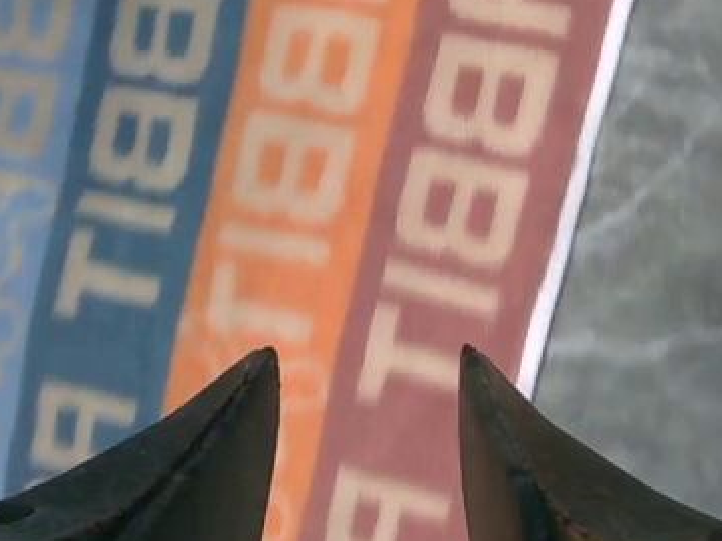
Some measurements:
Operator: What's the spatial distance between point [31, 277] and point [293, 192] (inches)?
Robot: About 4.5 inches.
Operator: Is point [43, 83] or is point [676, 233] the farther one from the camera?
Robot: Point [43, 83].
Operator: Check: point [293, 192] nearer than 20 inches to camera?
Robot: Yes.
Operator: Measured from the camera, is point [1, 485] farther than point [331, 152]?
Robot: Yes.
